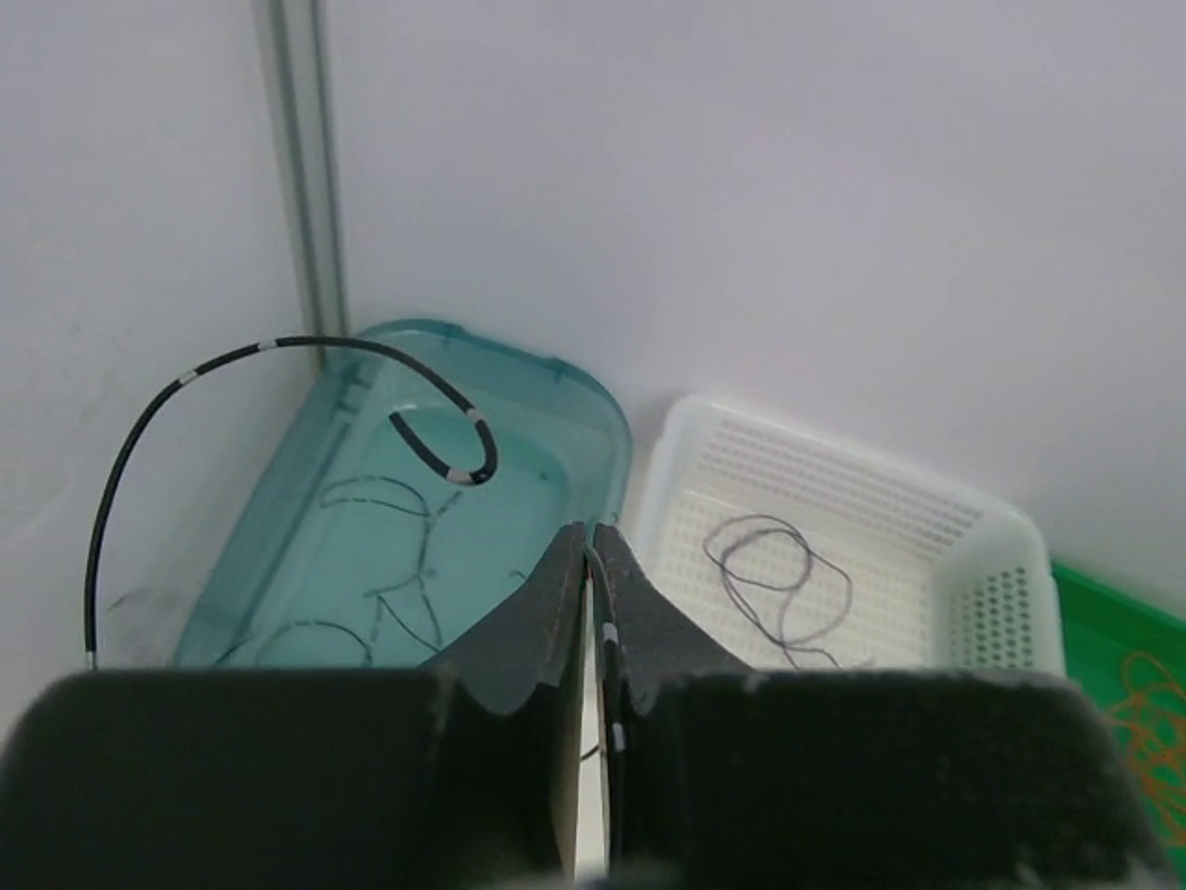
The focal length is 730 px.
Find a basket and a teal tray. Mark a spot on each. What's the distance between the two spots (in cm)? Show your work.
Basket: pixel (946, 564), depth ~ 67.8 cm
Teal tray: pixel (360, 560), depth ~ 57.8 cm
Difference across the image ~ 51.6 cm
Depth difference = 67.8 - 57.8 = 10.0 cm
Distance = sqrt(difference across the image**2 + depth difference**2) = sqrt(51.6**2 + 10.0**2) = 52.6 cm
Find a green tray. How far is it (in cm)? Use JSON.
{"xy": [1109, 625], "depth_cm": 69.7}
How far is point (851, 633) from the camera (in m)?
0.643
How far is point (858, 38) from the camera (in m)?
0.357
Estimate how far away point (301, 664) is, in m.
0.529
